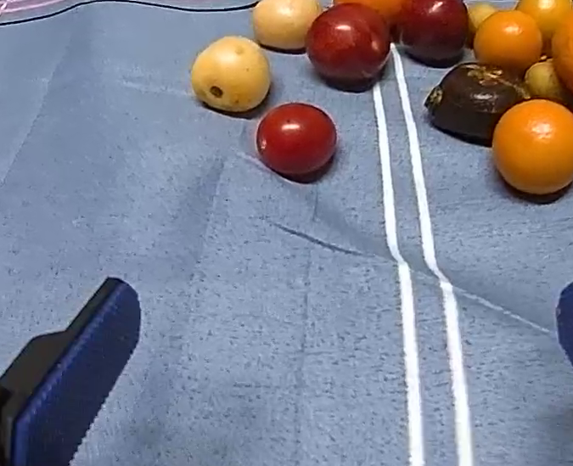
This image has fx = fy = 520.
Please identify which of the surface at <285, 209> and the surface at <217, 336> is nearest the camera. -> surface at <217, 336>
Find the distance between the surface at <214, 69> and the camera. Give it in centimeters. Digits only. -> 23.3
How distant is the surface at <217, 336> from the surface at <403, 319>? Give it in centimeters. Digits only. -> 6.0
From this vantage point, how far off is the surface at <403, 319>? Give it in centimeters. Digits only. -> 15.9
